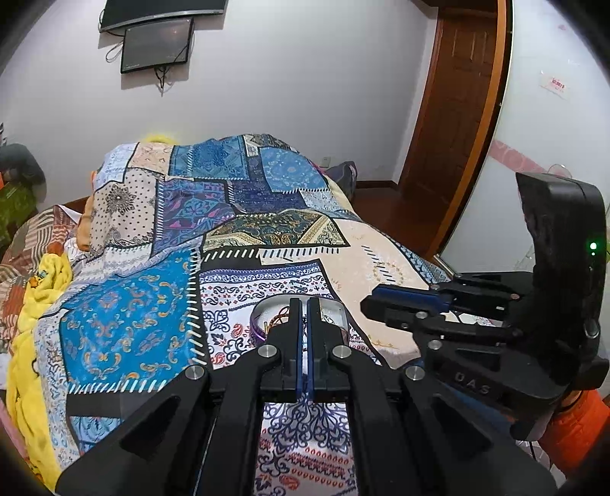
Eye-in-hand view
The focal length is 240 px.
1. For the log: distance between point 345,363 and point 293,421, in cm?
Approximately 14.3 centimetres.
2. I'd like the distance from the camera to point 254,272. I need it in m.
The depth is 0.297 metres.
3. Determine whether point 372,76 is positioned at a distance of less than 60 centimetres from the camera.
no
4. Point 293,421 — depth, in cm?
Point 293,421 sits about 16.1 centimetres away.
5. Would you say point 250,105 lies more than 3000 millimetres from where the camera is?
no
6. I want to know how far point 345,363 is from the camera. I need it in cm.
Somewhere near 7.4 centimetres.
